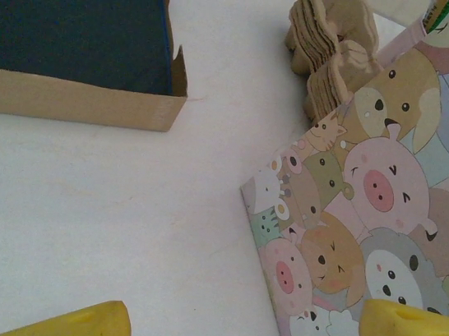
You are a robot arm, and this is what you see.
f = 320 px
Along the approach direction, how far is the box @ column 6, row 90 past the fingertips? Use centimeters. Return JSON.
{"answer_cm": 16.8}
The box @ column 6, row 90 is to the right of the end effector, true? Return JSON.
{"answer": false}
